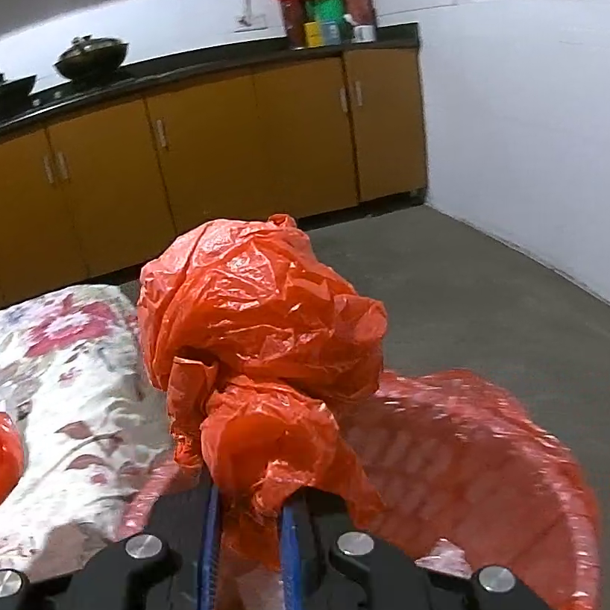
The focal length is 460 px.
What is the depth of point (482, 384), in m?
0.30
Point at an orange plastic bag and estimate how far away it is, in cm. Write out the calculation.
Position in the image: (260, 343)
Edges: (170, 416), (381, 349)
Apparent size = sqrt((381 - 170)^2 + (416 - 349)^2) = 221 px
True size ≈ 5.7 cm
Distance = focal length * true size / apparent size = 460 * 5.7 / 221 = 11.9 cm
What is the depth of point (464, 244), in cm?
161.3
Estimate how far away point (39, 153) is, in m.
1.46
